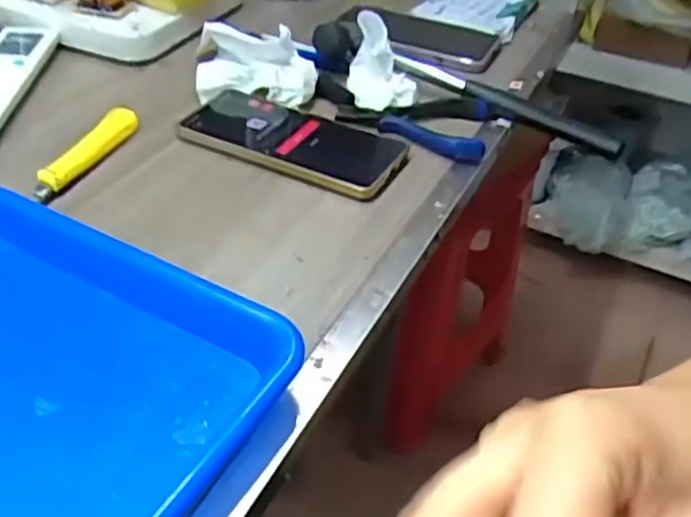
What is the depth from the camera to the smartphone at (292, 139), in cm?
50.3
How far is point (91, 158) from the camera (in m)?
0.462
